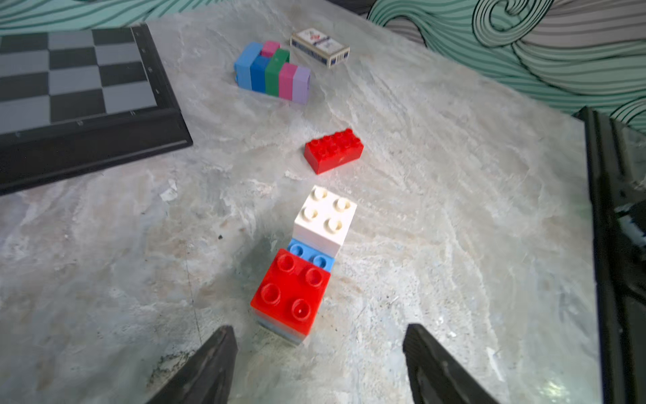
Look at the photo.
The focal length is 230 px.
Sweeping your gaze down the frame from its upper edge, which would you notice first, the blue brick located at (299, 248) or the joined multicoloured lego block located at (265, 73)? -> the joined multicoloured lego block
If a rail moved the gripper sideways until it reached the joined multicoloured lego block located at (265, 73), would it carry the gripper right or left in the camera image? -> left
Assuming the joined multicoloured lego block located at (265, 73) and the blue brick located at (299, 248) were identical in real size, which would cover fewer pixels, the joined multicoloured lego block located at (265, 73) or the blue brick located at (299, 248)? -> the joined multicoloured lego block
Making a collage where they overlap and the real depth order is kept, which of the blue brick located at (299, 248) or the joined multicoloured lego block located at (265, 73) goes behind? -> the joined multicoloured lego block
